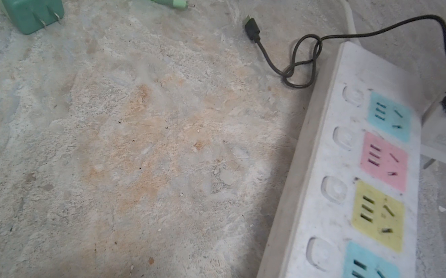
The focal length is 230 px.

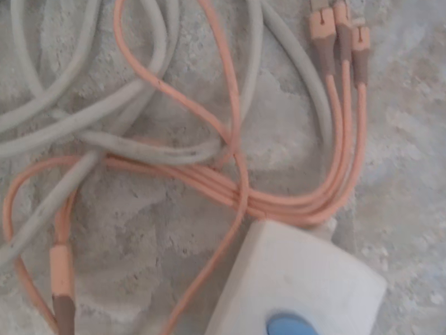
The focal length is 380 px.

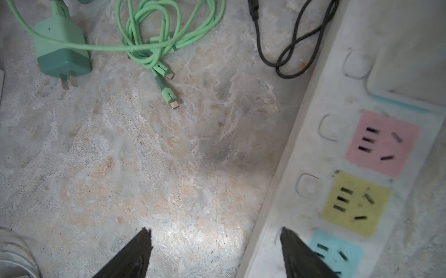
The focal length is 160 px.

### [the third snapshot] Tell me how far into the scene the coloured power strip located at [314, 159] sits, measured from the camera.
11.4 cm.

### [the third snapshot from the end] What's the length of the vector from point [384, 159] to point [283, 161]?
6.6 cm.

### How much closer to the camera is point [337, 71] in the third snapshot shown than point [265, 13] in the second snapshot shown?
8.8 cm.

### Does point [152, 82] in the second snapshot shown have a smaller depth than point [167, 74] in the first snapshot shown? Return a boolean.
True

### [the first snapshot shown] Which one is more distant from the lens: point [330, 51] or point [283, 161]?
Point [330, 51].

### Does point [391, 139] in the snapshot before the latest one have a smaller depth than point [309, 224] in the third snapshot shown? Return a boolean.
False

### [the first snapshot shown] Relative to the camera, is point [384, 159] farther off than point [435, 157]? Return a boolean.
False

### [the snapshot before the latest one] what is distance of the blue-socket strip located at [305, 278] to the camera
14.5 cm.

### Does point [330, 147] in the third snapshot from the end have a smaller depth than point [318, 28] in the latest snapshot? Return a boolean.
False

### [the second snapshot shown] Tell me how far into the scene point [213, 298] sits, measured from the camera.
16.4 cm.

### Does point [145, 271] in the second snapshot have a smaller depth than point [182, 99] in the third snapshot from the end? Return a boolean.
True

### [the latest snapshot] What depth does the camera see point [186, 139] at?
16.3 cm.

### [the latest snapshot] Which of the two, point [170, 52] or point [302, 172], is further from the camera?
Point [170, 52].

